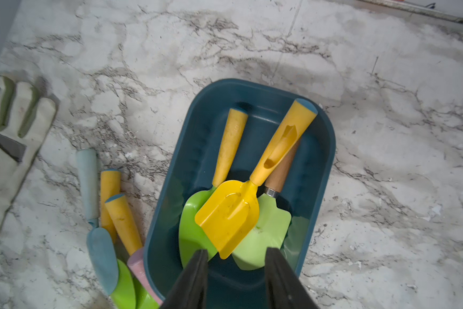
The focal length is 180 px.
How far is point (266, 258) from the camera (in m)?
0.097
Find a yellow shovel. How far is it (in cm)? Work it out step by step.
Location: (228, 216)
Edge pixels: (209, 238), (317, 111)
Apparent size = sqrt((317 - 209)**2 + (238 - 111)**2) = 167 px
Actual size ~ 18.1 cm
Depth = focal length * actual size / apparent size = 180 * 18.1 / 167 = 19.5 cm
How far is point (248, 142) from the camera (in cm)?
25.4
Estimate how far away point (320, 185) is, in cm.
18.0
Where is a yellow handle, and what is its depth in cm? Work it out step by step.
Location: (302, 112)
Edge pixels: (273, 136), (290, 149)
Apparent size = sqrt((290 - 273)**2 + (149 - 136)**2) = 21 px
Actual size ~ 2.2 cm
Depth = focal length * actual size / apparent size = 180 * 2.2 / 21 = 18.9 cm
